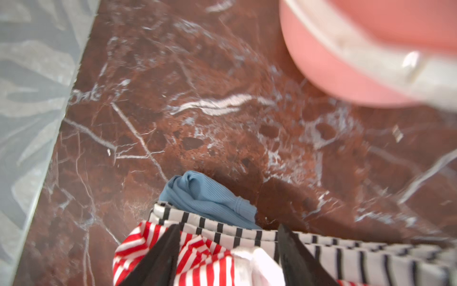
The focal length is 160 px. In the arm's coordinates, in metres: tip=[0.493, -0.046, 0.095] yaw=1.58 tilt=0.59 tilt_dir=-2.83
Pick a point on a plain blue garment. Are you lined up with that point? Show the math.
Plain blue garment: at (205, 195)
Spot straight below the gripper: (240, 204)
Gap right in the image ~ -0.036 m
Gap up in the image ~ 0.006 m
Image right, in the arm's axes = (cos(yaw), sin(yaw)) = (cos(1.58), sin(1.58)) = (-0.009, 1.000)
Image up, in the arm's axes = (-sin(yaw), cos(yaw)) = (-1.000, -0.009)
Move = gap right * image right + gap up * image up = -0.036 * (-0.009, 1.000) + 0.006 * (-1.000, -0.009) = (-0.006, -0.036) m
Goal = tip + move = (0.493, -0.046) + (-0.006, -0.036) = (0.487, -0.082) m
Length of the move = sqrt((-0.006)**2 + (-0.036)**2) = 0.036 m
Lined up (within 0.02 m)? 0.036 >= 0.02, so no
